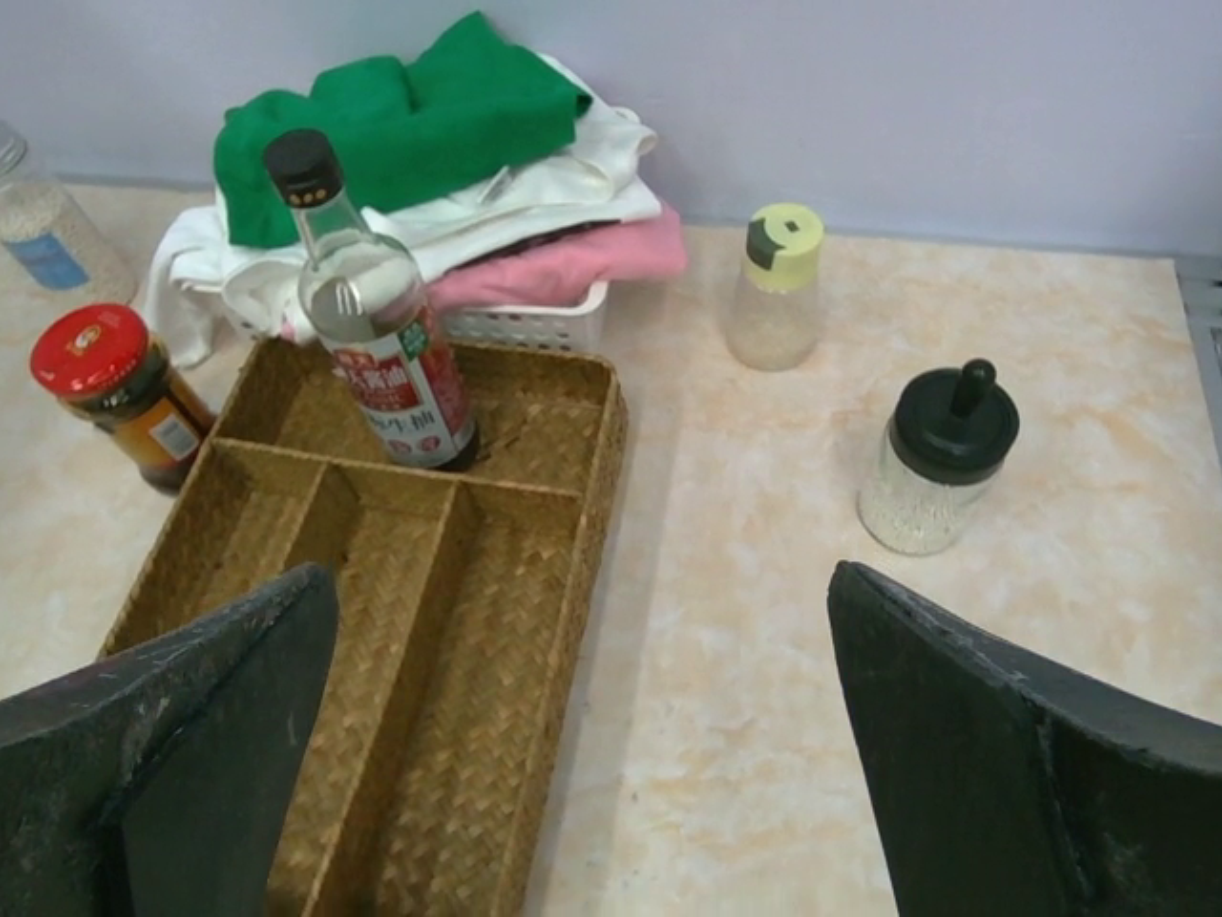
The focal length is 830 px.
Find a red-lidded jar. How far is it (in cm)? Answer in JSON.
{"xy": [100, 362], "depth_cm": 46.5}
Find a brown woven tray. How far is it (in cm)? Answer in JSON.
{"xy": [459, 553], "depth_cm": 51.1}
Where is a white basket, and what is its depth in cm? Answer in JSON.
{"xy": [527, 325], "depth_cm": 54.7}
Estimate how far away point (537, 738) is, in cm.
41.4
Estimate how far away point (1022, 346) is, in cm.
59.0
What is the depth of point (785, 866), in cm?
42.8
